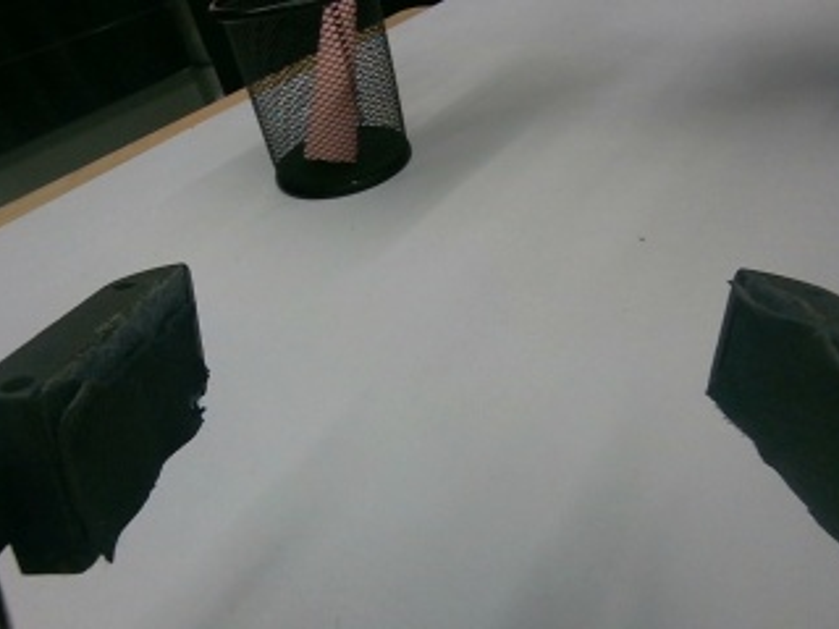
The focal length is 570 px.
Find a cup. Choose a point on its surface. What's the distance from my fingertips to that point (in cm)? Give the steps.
Where the fingertips would meet: at (467, 324), depth ≈ 11.2 cm
Cup: at (368, 158), depth ≈ 31.3 cm
Forward = object depth − fingertip depth = 31.3 − 11.2 = 20.1 cm
Right of the fingertips ≈ -3.7 cm
Down from the fingertips ≈ -8.8 cm
Total distance = √(forward² + right² + down²) = √(20.1² + (-3.7)² + (-8.8)²) = 22.3 cm
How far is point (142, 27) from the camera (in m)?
1.665
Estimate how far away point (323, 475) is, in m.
0.177
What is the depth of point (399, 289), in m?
0.244
